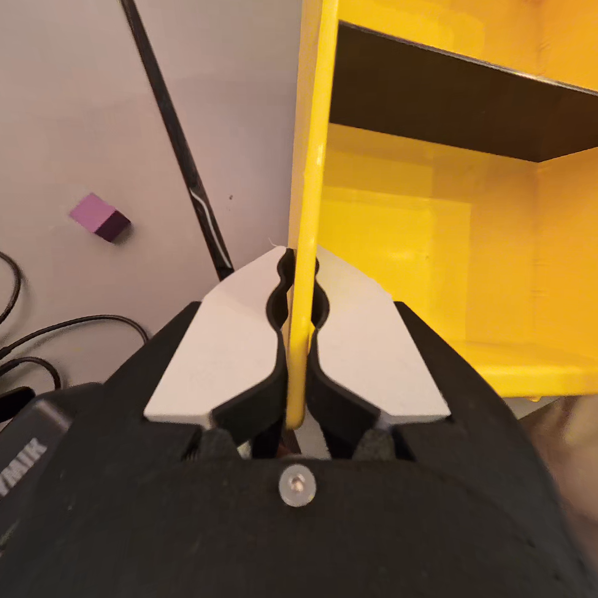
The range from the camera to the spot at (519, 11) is 195 mm.
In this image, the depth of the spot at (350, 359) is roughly 77 mm.
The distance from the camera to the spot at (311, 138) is 87 mm.
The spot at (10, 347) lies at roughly 227 mm from the camera.
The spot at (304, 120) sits 104 mm from the camera.
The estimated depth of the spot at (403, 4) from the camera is 177 mm.
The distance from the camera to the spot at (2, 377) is 235 mm.
